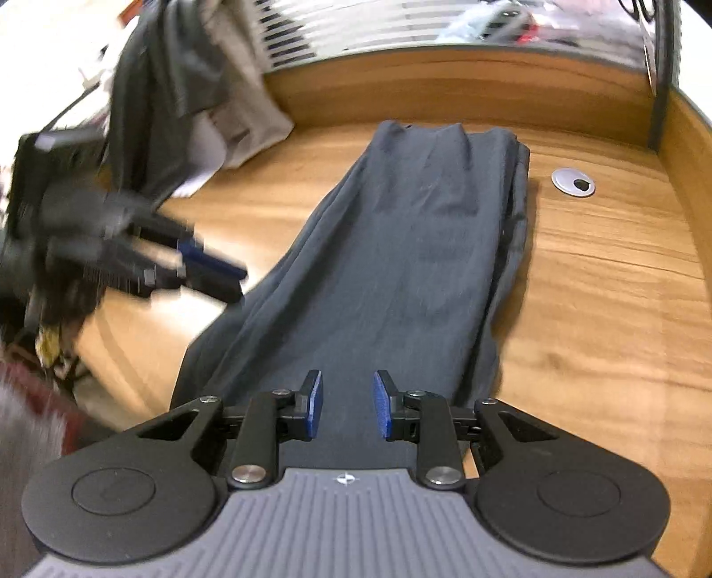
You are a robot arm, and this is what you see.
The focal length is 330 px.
distance camera to the spot at pixel x=612, y=432 = 18.6 centimetres
the spot at pixel x=612, y=230 to the spot at pixel x=273, y=256 straight line = 41.9 centimetres
distance camera to the spot at pixel x=612, y=230 = 28.2 centimetres
the spot at pixel x=125, y=250 depth from viewpoint = 17.0 centimetres
